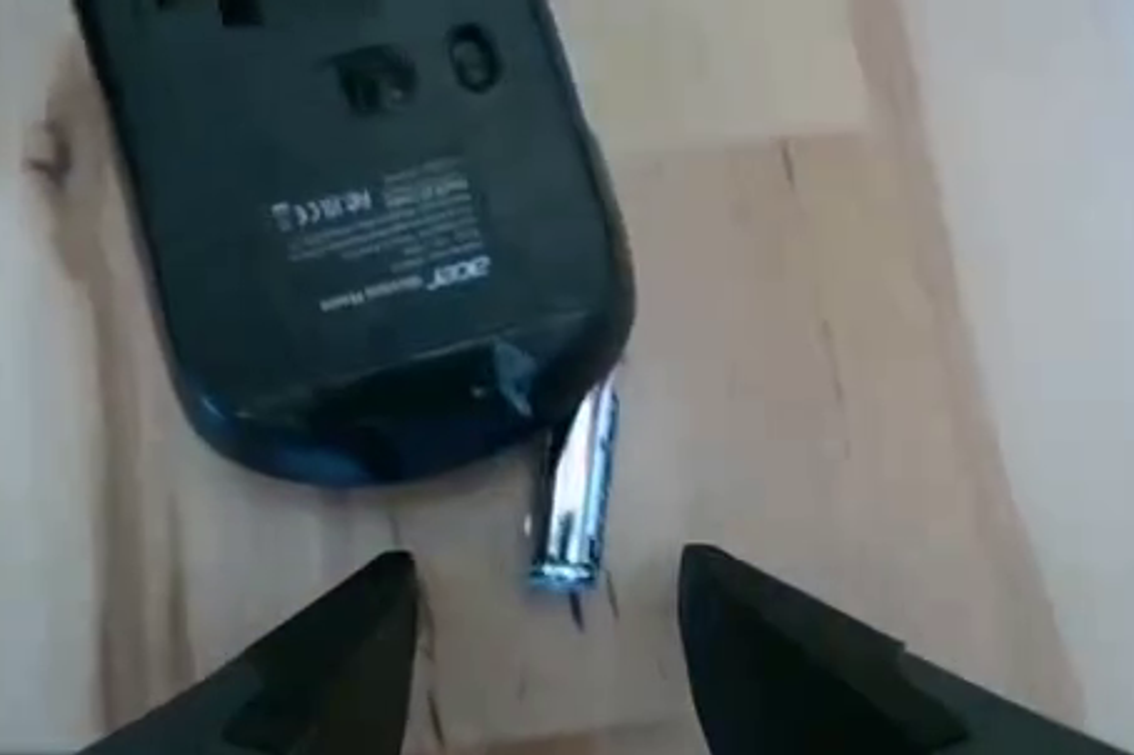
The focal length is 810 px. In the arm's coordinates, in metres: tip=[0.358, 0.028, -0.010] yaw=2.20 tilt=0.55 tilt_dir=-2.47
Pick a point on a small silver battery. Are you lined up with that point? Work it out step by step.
Small silver battery: at (575, 471)
Going straight down, the gripper lands at: (557, 586)
Gap right in the picture ~ 0.003 m
Gap up in the picture ~ 0.015 m
Picture right, in the arm's axes = (cos(yaw), sin(yaw)) = (cos(2.20), sin(2.20)) = (-0.589, 0.808)
Picture up, in the arm's axes = (-sin(yaw), cos(yaw)) = (-0.808, -0.589)
Move = gap right * picture right + gap up * picture up = 0.003 * (-0.589, 0.808) + 0.015 * (-0.808, -0.589) = (-0.014, -0.006) m
New position = tip + move = (0.358, 0.028) + (-0.014, -0.006) = (0.344, 0.022) m
Distance to move = sqrt((-0.014)**2 + (-0.006)**2) = 0.015 m
Lined up (within 0.02 m)? 0.015 < 0.02, so yes
